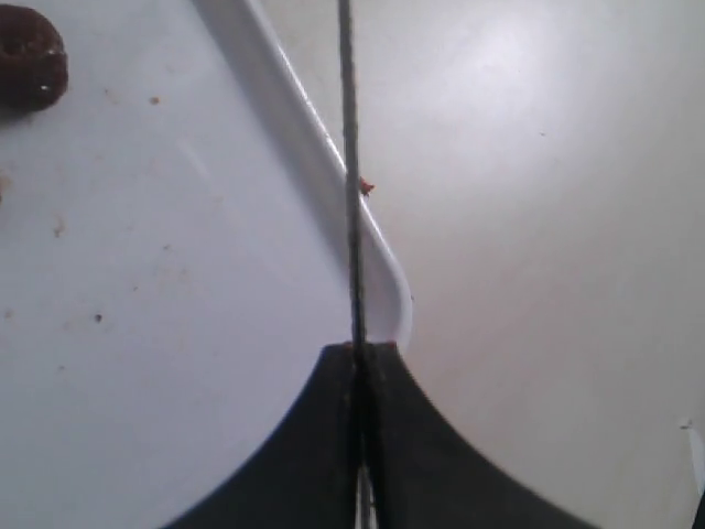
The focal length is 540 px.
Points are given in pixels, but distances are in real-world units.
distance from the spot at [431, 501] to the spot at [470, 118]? 0.248 m.
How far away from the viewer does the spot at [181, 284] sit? 0.177 m.
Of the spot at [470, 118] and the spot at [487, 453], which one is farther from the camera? The spot at [470, 118].
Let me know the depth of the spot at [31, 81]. 0.147 m.
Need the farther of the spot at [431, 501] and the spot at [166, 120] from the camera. The spot at [166, 120].
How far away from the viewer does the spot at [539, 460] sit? 0.262 m.
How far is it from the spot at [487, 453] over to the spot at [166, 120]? 0.192 m.
